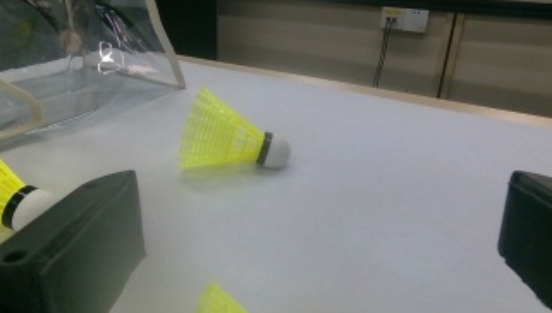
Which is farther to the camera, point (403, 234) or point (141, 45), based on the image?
point (141, 45)

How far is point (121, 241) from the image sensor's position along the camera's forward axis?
0.248ft

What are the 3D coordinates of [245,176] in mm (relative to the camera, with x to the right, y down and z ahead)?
(-23, 15, 281)

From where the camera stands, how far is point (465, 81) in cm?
143.0

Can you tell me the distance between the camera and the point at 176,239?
8.57 inches

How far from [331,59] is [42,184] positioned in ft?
4.88

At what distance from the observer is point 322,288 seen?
18.5 cm

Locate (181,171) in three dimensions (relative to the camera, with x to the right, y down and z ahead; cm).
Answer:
(-7.2, 1.1, 28.9)

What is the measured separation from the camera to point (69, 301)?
5.8 centimetres

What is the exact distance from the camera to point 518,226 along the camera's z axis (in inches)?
3.27

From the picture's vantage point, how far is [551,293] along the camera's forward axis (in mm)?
75

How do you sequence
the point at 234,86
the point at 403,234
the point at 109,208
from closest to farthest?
the point at 109,208 → the point at 403,234 → the point at 234,86

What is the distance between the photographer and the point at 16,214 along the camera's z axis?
206mm

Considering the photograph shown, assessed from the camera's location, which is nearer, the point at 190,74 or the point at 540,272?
the point at 540,272

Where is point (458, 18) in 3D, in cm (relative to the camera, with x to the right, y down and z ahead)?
(67.1, -50.9, 135.0)

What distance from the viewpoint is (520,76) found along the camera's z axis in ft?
4.39

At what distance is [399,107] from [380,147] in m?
0.11

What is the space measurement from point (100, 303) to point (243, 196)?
0.19 metres

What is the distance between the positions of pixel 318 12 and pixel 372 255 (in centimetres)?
152.2

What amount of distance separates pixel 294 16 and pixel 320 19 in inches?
4.80

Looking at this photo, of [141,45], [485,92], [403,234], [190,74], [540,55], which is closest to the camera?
[403,234]

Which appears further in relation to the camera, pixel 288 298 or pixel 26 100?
pixel 26 100

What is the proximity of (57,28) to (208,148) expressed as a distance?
0.18 metres
